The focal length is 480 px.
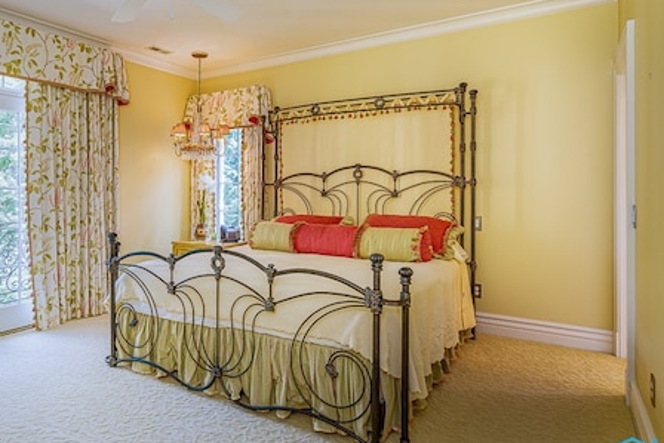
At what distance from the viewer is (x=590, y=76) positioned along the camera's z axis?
12.7 feet

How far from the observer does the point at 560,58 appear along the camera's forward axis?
13.0 ft

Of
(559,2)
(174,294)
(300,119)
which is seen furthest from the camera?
(300,119)

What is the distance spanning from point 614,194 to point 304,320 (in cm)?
266

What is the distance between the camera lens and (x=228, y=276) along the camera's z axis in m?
2.93

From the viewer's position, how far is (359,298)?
245 cm

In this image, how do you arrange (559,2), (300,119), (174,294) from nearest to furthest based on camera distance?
(174,294) < (559,2) < (300,119)

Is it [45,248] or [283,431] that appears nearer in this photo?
[283,431]

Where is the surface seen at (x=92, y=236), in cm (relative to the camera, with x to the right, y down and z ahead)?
(-237, 15, 456)

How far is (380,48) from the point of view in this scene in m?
4.68

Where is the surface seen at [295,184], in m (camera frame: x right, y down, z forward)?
(-0.40, -0.41, 5.17)

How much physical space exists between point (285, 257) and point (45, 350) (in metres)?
2.02

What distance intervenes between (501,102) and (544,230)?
1.12 m

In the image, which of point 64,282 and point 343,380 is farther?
point 64,282

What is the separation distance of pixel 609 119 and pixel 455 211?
134 centimetres

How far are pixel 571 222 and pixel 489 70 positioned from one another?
143 cm

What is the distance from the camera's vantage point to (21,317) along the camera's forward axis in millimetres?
4182

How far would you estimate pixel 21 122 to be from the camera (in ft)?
13.3

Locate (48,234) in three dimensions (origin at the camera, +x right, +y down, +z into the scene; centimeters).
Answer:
(-259, 12, 417)

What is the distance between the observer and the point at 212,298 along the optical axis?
2926 mm

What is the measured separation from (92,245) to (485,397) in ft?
12.1

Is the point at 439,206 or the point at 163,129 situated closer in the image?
the point at 439,206

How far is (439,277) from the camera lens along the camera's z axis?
3216 millimetres
